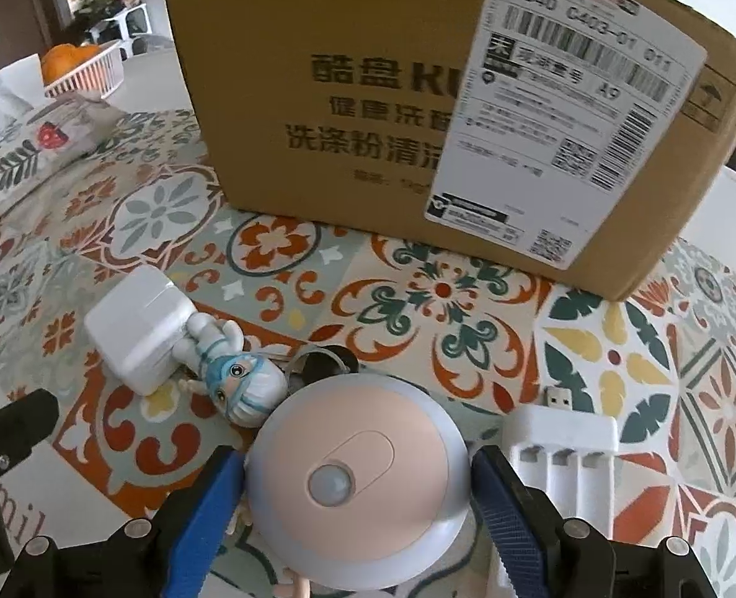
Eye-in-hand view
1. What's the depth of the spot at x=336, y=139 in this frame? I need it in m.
About 0.155 m from the camera.
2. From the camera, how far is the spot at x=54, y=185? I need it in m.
I'd estimate 0.269 m.
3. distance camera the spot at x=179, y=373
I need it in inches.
Estimated at 5.9 in.
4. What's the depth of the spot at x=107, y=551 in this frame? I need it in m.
It's about 0.052 m away.
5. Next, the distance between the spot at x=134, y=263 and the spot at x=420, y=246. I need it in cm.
Around 16.2 cm.
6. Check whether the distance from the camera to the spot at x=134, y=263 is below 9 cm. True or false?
False.
